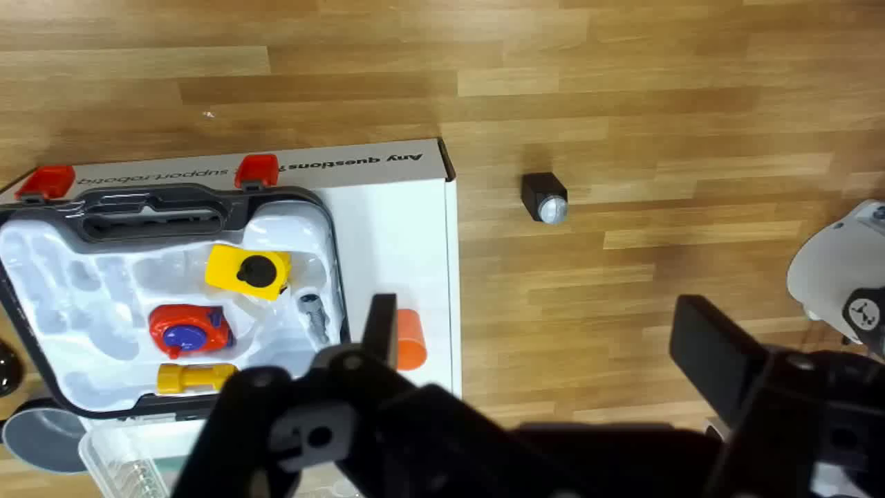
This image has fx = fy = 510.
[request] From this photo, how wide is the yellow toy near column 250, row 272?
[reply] About 0.037 m.
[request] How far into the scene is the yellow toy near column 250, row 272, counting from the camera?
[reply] Somewhere near 0.418 m.
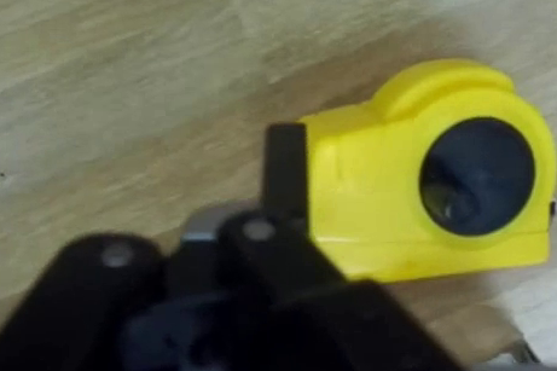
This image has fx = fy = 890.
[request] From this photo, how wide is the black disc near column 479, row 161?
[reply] About 0.026 m.
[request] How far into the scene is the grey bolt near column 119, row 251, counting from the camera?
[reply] Somewhere near 0.114 m.
